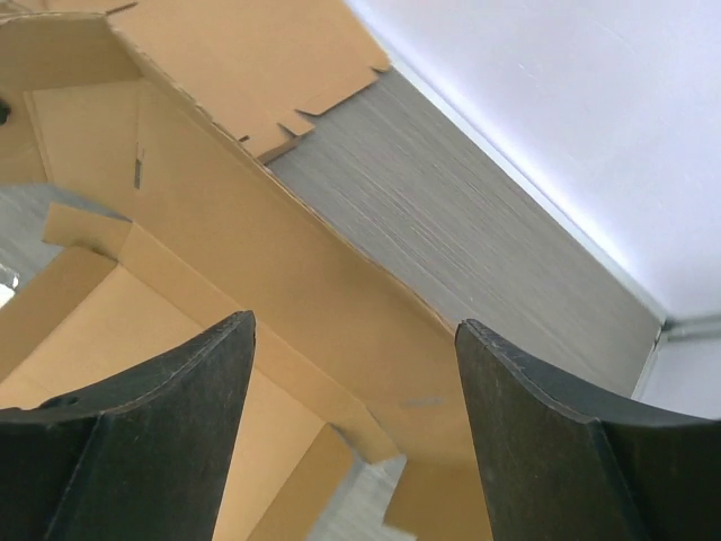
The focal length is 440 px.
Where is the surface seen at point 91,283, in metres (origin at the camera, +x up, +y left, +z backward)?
(-0.012, 0.247, -0.399)

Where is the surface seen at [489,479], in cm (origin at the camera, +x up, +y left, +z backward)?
(-5.2, -3.2, -11.0)

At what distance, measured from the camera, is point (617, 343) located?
601 millimetres

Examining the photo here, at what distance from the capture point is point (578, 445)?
6.6 cm

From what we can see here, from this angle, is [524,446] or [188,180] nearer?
[524,446]

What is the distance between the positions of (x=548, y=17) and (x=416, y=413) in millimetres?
434

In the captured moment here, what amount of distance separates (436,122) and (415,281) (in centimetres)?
22.4

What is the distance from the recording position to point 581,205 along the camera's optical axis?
0.617 metres

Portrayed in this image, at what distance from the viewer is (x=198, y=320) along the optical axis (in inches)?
16.58

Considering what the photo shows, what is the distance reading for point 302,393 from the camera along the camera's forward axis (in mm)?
424

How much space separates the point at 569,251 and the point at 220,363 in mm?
598

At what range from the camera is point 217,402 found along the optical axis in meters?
0.112

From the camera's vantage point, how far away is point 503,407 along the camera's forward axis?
100mm

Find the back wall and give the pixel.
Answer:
[225, 203]

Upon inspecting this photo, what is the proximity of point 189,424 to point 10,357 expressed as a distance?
388mm

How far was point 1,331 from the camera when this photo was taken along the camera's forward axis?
37.6 centimetres

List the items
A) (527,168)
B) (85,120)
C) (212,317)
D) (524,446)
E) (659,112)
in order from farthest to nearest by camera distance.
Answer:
(527,168), (659,112), (212,317), (85,120), (524,446)

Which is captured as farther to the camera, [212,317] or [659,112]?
[659,112]
